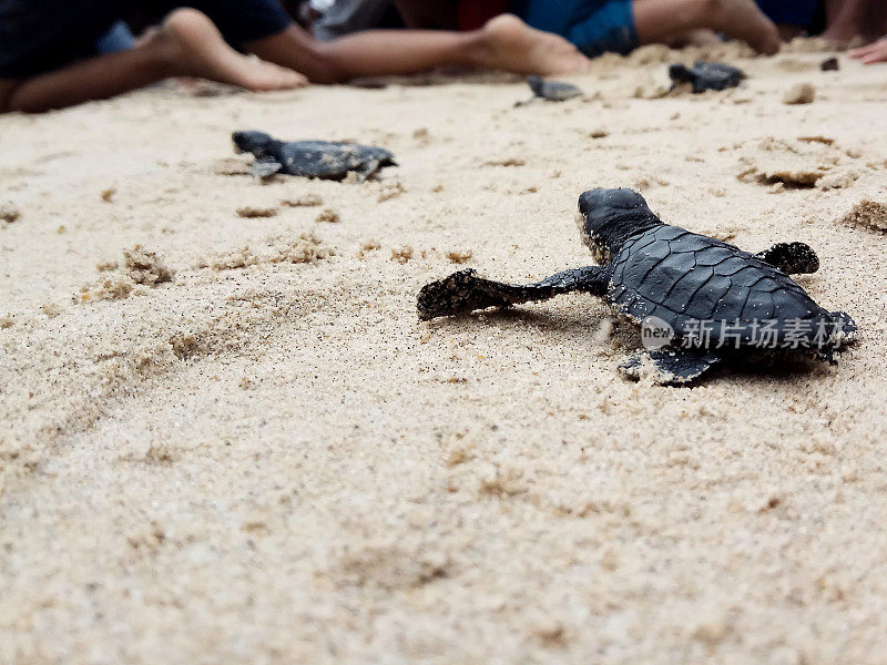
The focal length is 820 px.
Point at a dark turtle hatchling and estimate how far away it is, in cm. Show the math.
Location: (674, 293)
Opposite edges: (425, 286), (850, 319)
Size in pixels = √((850 - 425)² + (319 - 286)²) = 426 px
Actual size ≈ 6.8 cm
Distance from the camera = focal length × actual size / size in pixels = 820 × 6.8 / 426 = 13.1 cm
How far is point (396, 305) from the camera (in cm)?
15.1
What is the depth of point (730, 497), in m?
0.10
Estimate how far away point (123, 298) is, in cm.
15.2
